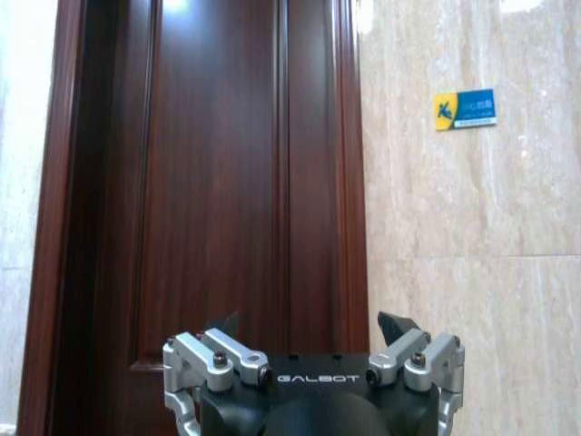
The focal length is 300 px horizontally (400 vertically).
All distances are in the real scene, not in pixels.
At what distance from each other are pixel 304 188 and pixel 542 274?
0.504 m

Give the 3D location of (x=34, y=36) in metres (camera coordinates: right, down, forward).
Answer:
(-0.749, -0.398, 0.848)

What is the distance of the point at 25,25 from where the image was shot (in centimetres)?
85.8

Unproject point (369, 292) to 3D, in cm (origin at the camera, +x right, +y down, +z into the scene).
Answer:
(15.3, 10.7, 59.9)

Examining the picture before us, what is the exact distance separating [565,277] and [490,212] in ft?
0.498

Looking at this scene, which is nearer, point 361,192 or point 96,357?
point 361,192

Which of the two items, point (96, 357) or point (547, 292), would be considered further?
point (96, 357)

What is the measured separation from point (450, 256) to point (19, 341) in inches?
39.76

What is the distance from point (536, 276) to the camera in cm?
55.6

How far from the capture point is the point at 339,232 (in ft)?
2.018

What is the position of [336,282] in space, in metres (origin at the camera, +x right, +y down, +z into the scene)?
(0.090, 0.097, 0.620)

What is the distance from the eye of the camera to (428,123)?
24.71 inches

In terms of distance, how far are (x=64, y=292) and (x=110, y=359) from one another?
171 mm

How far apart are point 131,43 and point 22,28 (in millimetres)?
292

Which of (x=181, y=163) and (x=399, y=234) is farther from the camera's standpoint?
(x=181, y=163)

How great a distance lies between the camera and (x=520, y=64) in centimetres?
61.3

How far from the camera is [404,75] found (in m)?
0.650

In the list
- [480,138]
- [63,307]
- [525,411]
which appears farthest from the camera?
[63,307]

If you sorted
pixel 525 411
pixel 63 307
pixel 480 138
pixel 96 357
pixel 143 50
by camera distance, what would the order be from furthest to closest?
pixel 143 50 → pixel 96 357 → pixel 63 307 → pixel 480 138 → pixel 525 411

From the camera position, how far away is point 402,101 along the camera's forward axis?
643 mm

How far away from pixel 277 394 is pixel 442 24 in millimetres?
736

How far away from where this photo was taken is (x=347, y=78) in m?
0.652

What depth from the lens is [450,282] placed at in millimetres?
578
